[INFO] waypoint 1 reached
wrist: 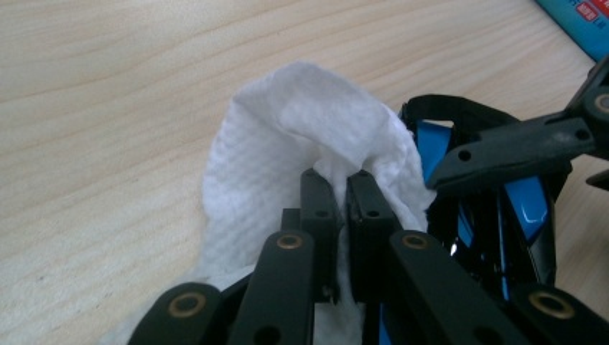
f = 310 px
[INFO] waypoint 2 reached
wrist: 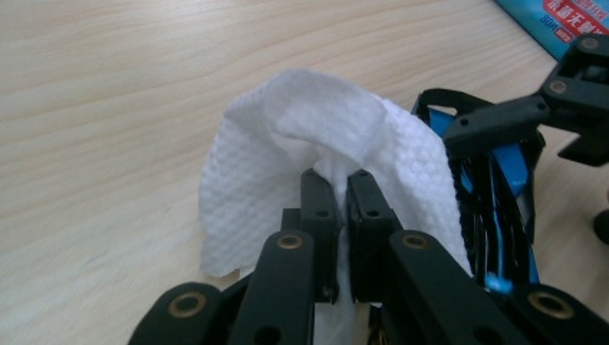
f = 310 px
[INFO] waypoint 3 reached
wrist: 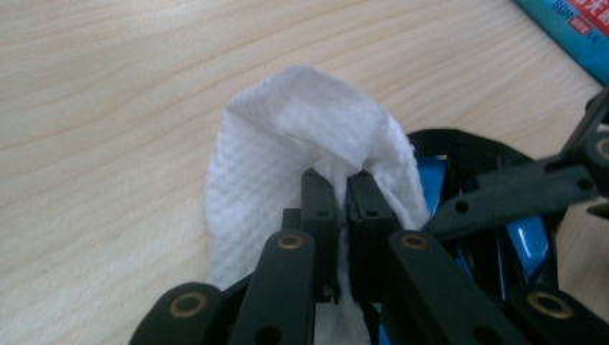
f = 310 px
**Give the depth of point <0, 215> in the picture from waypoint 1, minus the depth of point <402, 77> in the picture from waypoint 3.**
-0.068 m

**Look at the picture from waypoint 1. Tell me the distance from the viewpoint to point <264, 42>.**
0.135 m

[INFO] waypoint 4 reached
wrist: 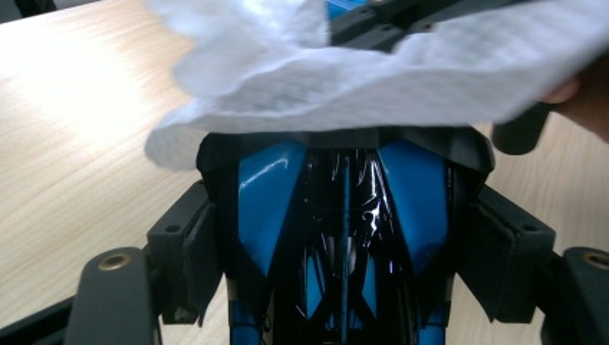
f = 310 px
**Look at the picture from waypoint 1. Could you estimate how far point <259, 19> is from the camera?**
0.139 m

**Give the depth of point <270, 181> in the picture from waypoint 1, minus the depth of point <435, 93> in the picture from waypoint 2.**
-0.050 m

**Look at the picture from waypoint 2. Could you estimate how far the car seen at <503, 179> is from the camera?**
0.138 m

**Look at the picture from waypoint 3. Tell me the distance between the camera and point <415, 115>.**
0.149 m

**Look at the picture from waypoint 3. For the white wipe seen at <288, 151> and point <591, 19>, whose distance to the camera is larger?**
point <591, 19>

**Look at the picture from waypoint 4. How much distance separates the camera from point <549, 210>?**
0.274 m

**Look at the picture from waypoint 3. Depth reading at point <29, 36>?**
0.109 m

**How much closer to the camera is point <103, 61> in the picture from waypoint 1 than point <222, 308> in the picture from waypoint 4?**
0.069 m

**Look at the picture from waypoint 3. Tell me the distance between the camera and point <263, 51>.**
0.136 m

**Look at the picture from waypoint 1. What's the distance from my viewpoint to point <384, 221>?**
0.070 m

